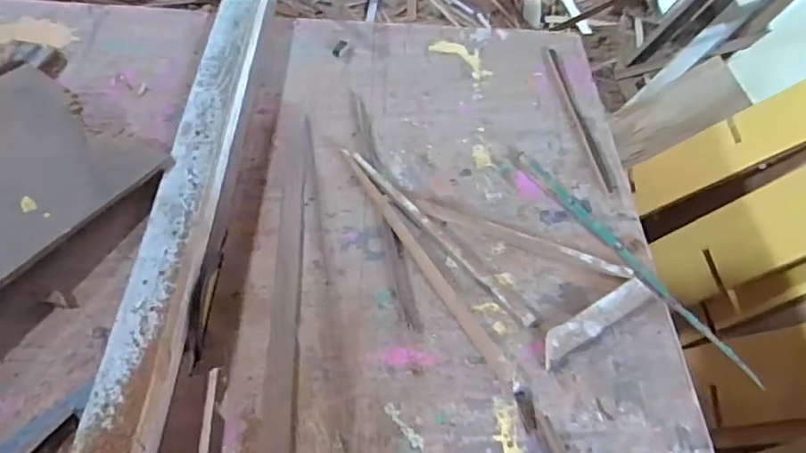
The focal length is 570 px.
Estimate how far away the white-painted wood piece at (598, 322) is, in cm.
78.8
